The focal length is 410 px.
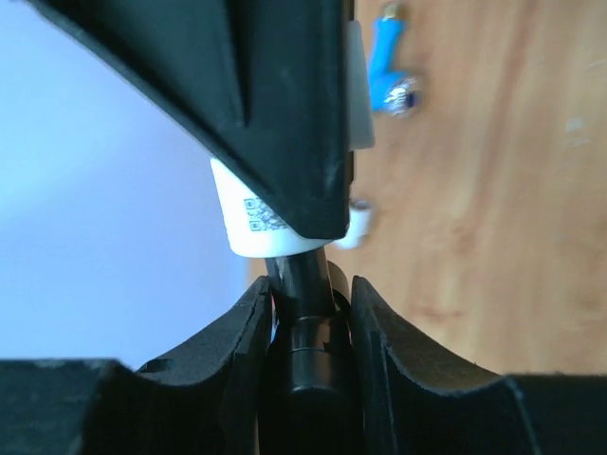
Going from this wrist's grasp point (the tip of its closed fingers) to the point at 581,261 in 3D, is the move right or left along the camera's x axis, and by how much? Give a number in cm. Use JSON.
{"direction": "right", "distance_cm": 18.8}

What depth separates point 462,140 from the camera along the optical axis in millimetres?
342

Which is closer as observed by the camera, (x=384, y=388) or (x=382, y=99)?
(x=384, y=388)

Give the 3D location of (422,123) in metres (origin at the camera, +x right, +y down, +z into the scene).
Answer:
(0.110, -0.096, 0.375)

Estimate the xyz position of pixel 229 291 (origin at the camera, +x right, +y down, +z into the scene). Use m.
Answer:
(-0.146, 0.128, 0.824)

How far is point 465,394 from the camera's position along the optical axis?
42mm

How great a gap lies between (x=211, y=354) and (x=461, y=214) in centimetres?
31.8

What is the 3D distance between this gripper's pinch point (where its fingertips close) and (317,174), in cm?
6.2

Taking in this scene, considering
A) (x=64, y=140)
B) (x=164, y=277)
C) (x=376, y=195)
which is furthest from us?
(x=164, y=277)

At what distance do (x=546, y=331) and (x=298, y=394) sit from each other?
0.913ft

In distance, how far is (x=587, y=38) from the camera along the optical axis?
10.02 inches

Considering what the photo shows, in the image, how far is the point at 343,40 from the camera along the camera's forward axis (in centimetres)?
8.4

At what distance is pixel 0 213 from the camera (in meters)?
0.575

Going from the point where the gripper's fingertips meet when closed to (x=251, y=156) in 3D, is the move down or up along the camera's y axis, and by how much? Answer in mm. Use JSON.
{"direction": "up", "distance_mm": 35}

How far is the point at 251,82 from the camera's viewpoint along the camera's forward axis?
86mm

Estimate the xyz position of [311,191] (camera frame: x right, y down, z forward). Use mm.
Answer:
(2, -9, 97)

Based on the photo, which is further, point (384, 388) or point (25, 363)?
point (384, 388)

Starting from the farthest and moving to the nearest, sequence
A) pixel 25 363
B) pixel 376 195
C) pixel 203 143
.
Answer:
1. pixel 376 195
2. pixel 203 143
3. pixel 25 363

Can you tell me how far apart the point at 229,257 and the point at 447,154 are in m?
0.525

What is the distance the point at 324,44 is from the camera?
8.2cm

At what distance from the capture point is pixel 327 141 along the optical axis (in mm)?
91

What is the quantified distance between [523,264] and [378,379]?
11.05 inches

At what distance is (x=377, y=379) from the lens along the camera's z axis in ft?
0.253

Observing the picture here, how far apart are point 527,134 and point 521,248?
0.284 ft

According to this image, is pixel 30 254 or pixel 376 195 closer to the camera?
pixel 376 195

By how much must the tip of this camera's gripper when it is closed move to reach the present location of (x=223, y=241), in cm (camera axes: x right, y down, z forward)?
(-15.3, 0.7, 62.3)

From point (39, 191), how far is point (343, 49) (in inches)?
24.89
